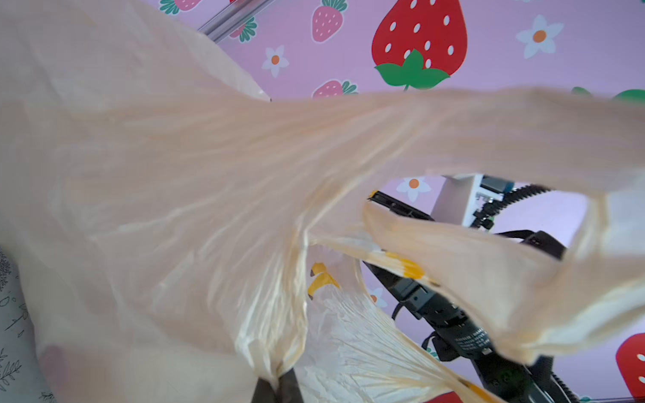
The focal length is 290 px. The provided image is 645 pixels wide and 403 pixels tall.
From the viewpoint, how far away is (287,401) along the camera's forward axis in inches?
2.82

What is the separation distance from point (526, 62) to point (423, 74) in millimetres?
165

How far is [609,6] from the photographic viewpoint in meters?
0.565

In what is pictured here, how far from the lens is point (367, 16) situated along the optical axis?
61.8 cm

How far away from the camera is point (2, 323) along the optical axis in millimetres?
189

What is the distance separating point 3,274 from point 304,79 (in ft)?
1.933

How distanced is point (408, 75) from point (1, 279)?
26.47 inches

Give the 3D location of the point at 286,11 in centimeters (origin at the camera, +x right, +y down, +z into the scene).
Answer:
(-8.5, -38.9, 63.8)

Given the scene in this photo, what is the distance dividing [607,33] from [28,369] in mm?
884

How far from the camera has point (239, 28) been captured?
0.654m

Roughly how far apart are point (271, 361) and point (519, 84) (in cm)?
66.5

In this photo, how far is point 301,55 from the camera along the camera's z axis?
0.644m

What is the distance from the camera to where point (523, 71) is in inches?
23.25

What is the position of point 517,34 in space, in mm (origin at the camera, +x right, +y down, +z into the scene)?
(339, -278, 586)

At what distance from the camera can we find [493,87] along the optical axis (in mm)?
599

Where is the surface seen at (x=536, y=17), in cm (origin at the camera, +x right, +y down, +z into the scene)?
(36.3, -29.9, 58.0)

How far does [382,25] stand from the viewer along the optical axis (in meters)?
0.616

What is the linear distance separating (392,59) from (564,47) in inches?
10.93
